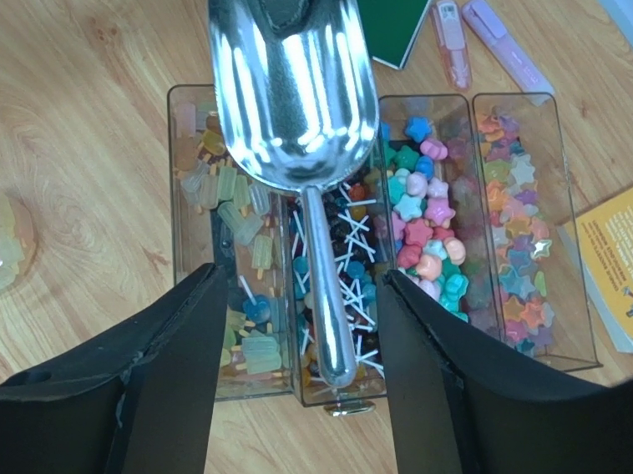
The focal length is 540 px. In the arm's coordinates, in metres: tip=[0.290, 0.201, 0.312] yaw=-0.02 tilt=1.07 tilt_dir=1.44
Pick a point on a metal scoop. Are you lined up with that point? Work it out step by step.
Metal scoop: at (290, 83)
Spot straight below the gripper: (232, 302)
Offset right in the picture ~ 0.004 m
Offset up in the picture ~ 0.077 m
Picture right, in the arm's axes = (cos(yaw), sin(yaw)) = (cos(-0.02), sin(-0.02)) = (1.000, -0.020)
Picture up, in the arm's axes = (-sin(yaw), cos(yaw)) = (0.020, 1.000)
Move = offset right * picture right + offset up * picture up = 0.004 * (1.000, -0.020) + 0.077 * (0.020, 1.000) = (0.006, 0.077) m
New position = tip + move = (0.290, 0.201) + (0.006, 0.077) = (0.296, 0.278) m
Distance to move = sqrt(0.006**2 + 0.077**2) = 0.077 m
Lined up (within 0.02 m)? 0.077 >= 0.02, so no
